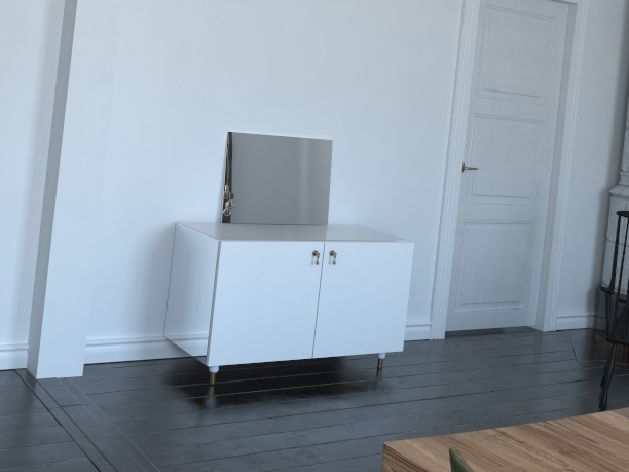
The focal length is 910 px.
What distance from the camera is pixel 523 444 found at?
2169 millimetres

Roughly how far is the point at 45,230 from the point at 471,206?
9.45ft

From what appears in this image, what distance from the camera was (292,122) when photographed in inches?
205

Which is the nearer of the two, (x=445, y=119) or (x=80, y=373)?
(x=80, y=373)

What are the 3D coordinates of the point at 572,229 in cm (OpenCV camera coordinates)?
(189, -4, 662)

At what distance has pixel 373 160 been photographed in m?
5.56

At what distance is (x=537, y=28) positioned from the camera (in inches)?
243

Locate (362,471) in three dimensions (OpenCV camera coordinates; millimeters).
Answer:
(194, 929, 3799)

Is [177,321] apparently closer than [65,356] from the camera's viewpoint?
No

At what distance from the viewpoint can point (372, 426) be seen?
4.32m

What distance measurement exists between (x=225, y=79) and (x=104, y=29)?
818 mm

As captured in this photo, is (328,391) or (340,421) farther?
(328,391)

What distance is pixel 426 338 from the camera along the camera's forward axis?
19.7 feet

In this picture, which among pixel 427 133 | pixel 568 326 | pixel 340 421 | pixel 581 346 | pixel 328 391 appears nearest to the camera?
pixel 340 421

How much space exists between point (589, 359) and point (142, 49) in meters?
3.43

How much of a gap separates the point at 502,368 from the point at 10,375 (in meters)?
2.75

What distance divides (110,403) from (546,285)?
345cm

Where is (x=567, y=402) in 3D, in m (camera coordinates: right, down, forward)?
(1.35, 0.88, 4.98)

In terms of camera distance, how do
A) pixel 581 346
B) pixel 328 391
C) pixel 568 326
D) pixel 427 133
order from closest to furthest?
pixel 328 391
pixel 427 133
pixel 581 346
pixel 568 326

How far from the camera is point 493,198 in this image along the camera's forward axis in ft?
20.4

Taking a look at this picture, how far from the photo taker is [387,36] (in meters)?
5.45

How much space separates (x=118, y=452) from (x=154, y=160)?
1634mm

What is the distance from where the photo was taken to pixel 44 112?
4451 millimetres
